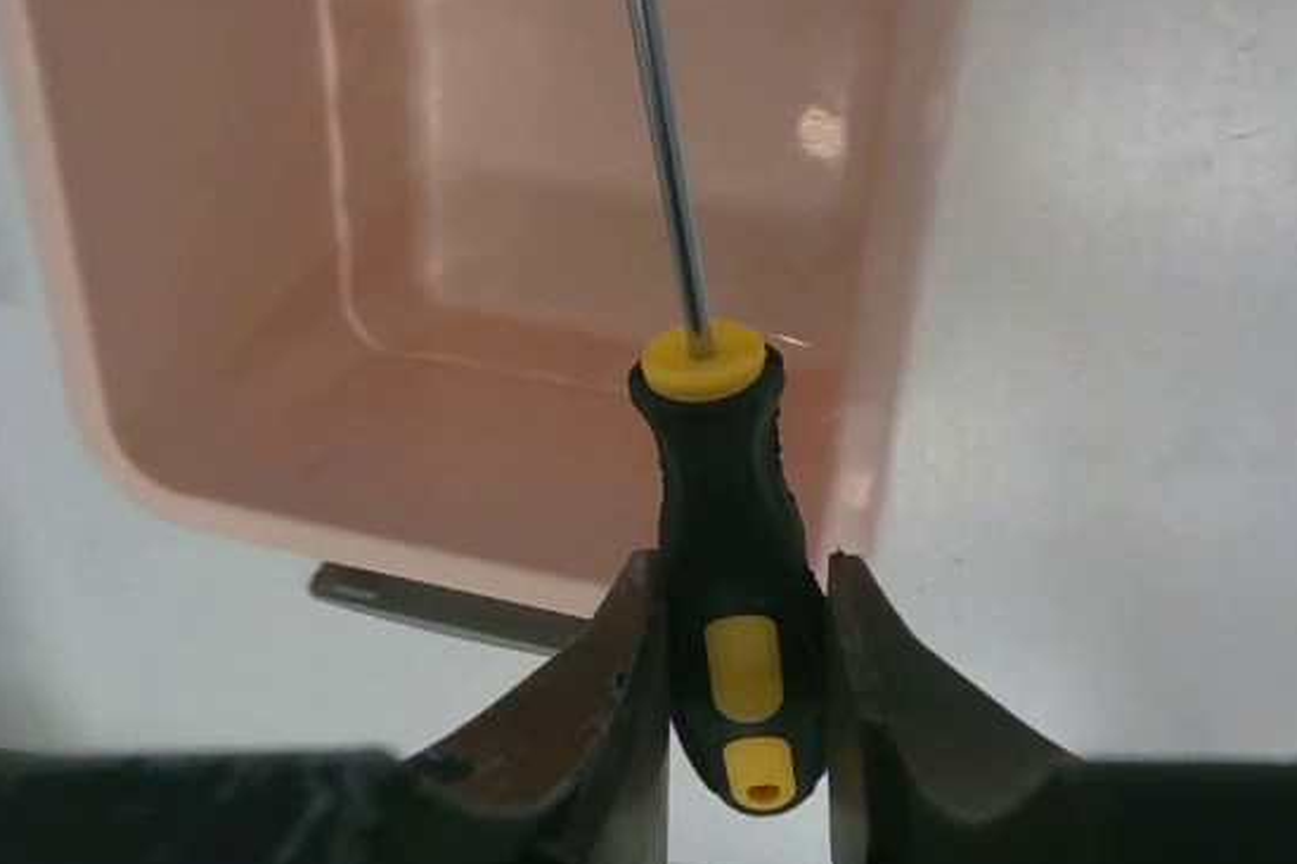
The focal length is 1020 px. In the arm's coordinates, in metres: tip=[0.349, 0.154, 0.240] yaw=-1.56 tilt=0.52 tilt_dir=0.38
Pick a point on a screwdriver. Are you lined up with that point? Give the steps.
Screwdriver: at (732, 564)
Spot straight below the gripper: (756, 575)
Error right in the image ≈ 0.000 m
Error up in the image ≈ 0.010 m
Image right, in the arm's axes = (cos(yaw), sin(yaw)) = (cos(-1.56), sin(-1.56)) = (0.011, -1.000)
Image up, in the arm's axes = (-sin(yaw), cos(yaw)) = (1.000, 0.011)
Move = error right * image right + error up * image up = 0.000 * (0.011, -1.000) + 0.010 * (1.000, 0.011) = (0.010, 0.000) m
New position = tip + move = (0.349, 0.154) + (0.010, 0.000) = (0.359, 0.154) m
Distance to move = sqrt(0.010^2 + 0.000^2) = 0.010 m
Lined up (within 0.02 m)? 0.010 < 0.02, so yes
